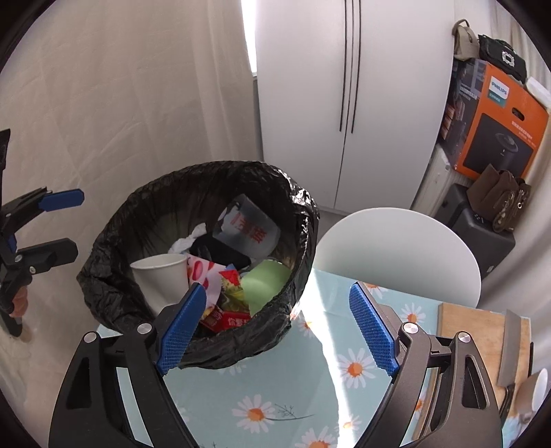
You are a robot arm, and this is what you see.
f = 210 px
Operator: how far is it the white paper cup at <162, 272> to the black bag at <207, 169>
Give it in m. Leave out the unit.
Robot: 0.149
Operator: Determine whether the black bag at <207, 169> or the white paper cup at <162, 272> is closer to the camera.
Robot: white paper cup
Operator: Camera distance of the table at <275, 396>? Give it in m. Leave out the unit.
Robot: 0.228
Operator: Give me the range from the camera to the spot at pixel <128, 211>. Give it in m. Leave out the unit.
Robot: 0.230
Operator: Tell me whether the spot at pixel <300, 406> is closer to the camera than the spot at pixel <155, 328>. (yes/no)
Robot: No
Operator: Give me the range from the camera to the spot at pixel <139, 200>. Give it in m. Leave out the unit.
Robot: 0.243
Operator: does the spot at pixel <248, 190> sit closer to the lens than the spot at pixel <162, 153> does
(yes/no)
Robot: Yes
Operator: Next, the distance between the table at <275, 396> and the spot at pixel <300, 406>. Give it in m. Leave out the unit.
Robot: 0.038
